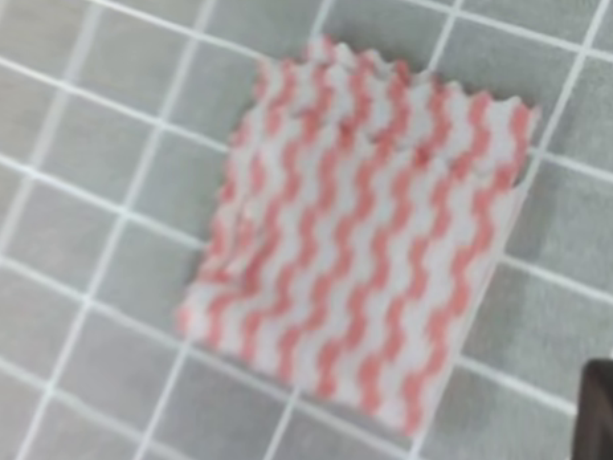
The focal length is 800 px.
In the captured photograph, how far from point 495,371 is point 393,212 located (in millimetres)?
65

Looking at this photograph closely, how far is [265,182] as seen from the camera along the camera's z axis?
304 millimetres

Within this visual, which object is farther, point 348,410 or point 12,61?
point 12,61

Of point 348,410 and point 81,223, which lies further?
point 81,223

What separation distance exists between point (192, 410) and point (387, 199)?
0.353 ft

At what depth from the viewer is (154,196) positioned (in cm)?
31.9

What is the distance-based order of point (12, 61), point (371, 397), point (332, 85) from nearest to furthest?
point (371, 397)
point (332, 85)
point (12, 61)

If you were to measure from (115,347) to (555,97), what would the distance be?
188 mm

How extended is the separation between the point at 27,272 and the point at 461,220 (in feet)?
0.58

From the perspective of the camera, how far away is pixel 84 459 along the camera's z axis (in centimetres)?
31.4

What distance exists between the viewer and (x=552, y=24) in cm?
28.3

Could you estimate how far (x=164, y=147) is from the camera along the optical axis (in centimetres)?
32.0

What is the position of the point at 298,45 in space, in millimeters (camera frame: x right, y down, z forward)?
(-3, -70, 309)

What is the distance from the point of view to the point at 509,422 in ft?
0.88

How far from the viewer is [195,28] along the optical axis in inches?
12.73

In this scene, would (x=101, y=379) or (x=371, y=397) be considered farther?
(x=101, y=379)

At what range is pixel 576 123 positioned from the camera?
27.6cm

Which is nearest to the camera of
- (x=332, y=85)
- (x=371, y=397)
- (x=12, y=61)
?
(x=371, y=397)

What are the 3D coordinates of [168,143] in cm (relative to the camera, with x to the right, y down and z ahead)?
(-5.4, -3.4, 32.0)

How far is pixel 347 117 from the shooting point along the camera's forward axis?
0.981 feet

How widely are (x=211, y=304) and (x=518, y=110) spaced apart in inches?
5.06

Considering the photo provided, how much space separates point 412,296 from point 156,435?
4.42 inches

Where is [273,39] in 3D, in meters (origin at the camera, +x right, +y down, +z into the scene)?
(-0.013, -0.073, 0.313)
